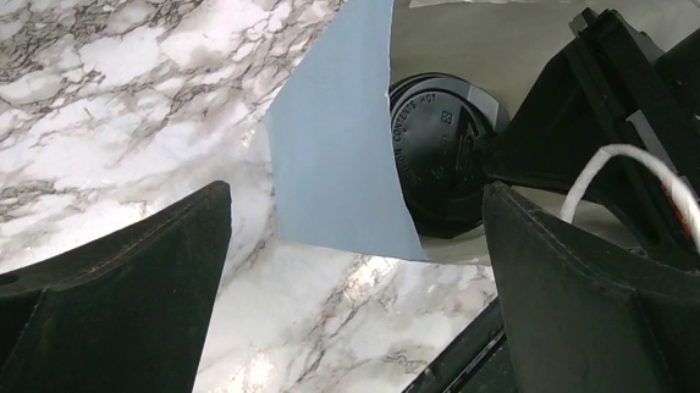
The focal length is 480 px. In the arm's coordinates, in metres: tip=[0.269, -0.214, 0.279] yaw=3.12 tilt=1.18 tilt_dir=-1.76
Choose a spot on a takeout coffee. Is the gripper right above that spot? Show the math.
Takeout coffee: at (441, 158)
Going straight down, the gripper lands at: (250, 238)
Offset right in the image ≈ 0.072 m
Offset up in the image ≈ 0.033 m
Image right, in the arm's axes = (cos(yaw), sin(yaw)) = (cos(3.12), sin(3.12)) = (-1.000, 0.022)
Image up, in the arm's axes = (-sin(yaw), cos(yaw)) = (-0.022, -1.000)
Move = offset right * image right + offset up * image up = 0.072 * (-1.000, 0.022) + 0.033 * (-0.022, -1.000) = (-0.073, -0.031) m
New position = tip + move = (0.269, -0.214) + (-0.073, -0.031) = (0.196, -0.245) m
Distance to move = sqrt((-0.073)^2 + (-0.031)^2) = 0.079 m
Lined up (within 0.02 m)? 0.079 >= 0.02, so no
